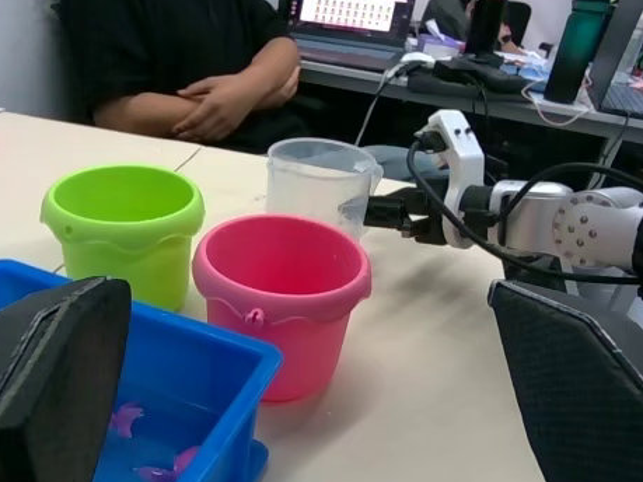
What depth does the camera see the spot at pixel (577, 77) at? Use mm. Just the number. 1197
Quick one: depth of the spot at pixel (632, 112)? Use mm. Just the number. 1170
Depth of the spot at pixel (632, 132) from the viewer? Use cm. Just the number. 117.3
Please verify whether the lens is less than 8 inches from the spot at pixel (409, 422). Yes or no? no
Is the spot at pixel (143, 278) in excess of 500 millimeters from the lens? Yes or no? no
